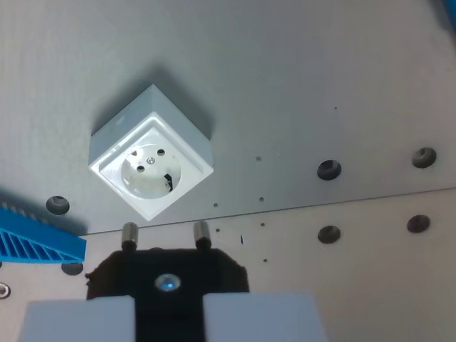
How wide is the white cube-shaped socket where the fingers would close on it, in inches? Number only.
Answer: 2.9
